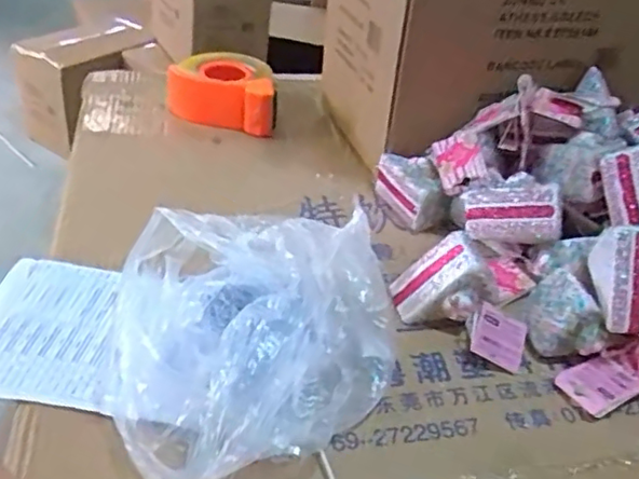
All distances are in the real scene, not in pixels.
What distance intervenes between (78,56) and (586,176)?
1.68m

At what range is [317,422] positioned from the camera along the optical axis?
0.46m

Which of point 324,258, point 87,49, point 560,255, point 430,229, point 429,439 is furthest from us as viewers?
point 87,49

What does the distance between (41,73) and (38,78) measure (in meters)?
0.01

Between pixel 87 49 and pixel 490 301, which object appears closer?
pixel 490 301

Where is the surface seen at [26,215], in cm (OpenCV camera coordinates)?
(-89.4, -7.4, 207.2)

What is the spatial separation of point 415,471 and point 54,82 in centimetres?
178.1

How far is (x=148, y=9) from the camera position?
207.8 cm

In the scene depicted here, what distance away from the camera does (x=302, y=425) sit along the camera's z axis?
459 mm

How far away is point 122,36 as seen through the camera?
2.11m

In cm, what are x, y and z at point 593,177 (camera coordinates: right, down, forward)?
(26.8, -6.1, 63.7)

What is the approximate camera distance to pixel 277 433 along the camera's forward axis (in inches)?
17.64

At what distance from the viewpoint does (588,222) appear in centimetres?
66.6

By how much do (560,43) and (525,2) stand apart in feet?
0.24

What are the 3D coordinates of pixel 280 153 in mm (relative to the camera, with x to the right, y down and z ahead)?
(-47, -104, 805)

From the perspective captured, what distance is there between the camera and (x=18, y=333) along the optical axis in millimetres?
547

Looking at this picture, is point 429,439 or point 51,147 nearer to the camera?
point 429,439

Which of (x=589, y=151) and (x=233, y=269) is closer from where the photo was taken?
(x=233, y=269)

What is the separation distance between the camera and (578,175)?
63.1cm

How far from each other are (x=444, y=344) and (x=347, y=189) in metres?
0.23

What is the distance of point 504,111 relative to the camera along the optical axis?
65.8 cm

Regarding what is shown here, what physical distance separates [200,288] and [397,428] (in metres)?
0.19

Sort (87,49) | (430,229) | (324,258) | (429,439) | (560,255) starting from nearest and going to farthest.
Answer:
(429,439) → (324,258) → (560,255) → (430,229) → (87,49)
